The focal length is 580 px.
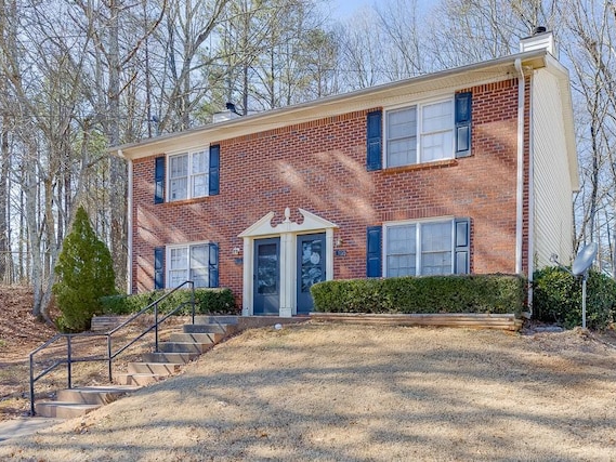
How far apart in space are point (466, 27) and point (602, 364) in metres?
20.0

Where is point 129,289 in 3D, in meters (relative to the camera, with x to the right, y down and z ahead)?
(-4.65, 1.52, 15.21)

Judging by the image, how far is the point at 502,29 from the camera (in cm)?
2300

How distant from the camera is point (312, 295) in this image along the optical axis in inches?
445

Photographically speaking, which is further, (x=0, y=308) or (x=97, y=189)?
(x=97, y=189)

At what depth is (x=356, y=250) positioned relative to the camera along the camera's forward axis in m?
11.8

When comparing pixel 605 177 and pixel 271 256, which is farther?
pixel 605 177

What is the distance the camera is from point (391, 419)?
5726 mm

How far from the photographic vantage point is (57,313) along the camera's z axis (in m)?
17.3

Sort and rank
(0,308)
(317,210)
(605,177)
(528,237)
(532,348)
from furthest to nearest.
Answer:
(605,177)
(0,308)
(317,210)
(528,237)
(532,348)

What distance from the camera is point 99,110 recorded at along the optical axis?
17471mm

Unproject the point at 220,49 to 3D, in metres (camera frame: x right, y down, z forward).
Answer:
(-3.61, -7.50, 24.05)

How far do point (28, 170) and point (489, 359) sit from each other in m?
13.4

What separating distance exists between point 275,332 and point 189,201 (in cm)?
554

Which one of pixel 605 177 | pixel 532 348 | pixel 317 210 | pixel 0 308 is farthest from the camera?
pixel 605 177

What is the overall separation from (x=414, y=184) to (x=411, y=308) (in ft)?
8.21

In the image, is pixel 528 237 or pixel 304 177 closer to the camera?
pixel 528 237

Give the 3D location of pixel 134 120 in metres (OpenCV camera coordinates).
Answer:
(-6.73, -4.29, 22.71)

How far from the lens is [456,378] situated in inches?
264

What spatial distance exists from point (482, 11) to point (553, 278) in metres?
16.9

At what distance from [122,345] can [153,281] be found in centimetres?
303

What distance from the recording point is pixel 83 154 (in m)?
16.6

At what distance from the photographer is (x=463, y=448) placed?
5014 millimetres
